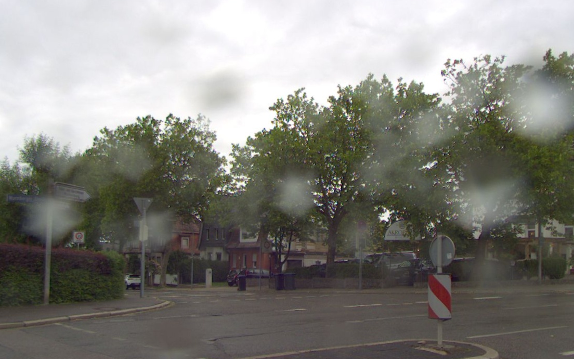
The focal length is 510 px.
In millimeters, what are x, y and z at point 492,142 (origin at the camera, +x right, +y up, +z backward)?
(10101, 1689, -26256)

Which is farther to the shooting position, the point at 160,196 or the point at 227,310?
the point at 160,196

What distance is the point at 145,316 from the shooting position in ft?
41.3

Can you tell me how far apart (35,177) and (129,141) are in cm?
1883

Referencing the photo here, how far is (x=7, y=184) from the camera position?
1059 inches

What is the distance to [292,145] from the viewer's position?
29324 millimetres

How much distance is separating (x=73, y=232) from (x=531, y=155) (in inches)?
919

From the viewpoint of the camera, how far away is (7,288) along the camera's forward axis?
13253mm

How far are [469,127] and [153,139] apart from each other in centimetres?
2734

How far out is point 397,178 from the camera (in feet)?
84.2

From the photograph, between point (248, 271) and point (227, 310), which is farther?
point (248, 271)

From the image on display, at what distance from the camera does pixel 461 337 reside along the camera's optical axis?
6.78 metres

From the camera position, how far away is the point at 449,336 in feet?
22.2

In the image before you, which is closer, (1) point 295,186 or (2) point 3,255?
(2) point 3,255

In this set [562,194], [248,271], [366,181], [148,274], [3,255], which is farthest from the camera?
[148,274]

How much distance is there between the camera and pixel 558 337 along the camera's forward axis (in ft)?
28.2

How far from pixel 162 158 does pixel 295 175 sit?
719 inches

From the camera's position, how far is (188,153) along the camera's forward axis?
149ft

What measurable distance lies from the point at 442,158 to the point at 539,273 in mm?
8694

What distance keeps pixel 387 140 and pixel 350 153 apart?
218cm

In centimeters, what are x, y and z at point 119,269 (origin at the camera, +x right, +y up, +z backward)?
(-608, -310, -1802)

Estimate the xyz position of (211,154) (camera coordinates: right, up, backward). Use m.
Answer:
(-7.25, 2.24, -48.75)

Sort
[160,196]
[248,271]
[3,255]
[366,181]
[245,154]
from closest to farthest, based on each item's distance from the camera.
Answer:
[3,255] < [366,181] < [245,154] < [248,271] < [160,196]
